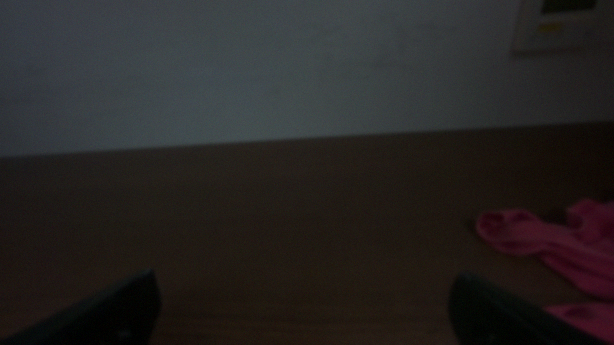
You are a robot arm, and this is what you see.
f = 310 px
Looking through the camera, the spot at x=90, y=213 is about 46.0 cm away.
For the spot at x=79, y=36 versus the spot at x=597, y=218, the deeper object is the spot at x=79, y=36.
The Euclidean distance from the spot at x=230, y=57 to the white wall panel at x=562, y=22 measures 56.4 cm.
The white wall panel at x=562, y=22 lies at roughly 51.0 cm from the camera.
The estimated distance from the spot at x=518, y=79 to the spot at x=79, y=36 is 79.7 cm.
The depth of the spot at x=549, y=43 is 52.6 cm.
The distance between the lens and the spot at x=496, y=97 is 57.6 cm.
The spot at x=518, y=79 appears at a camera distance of 56.0 cm.
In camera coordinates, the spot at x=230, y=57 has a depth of 56.1 cm.
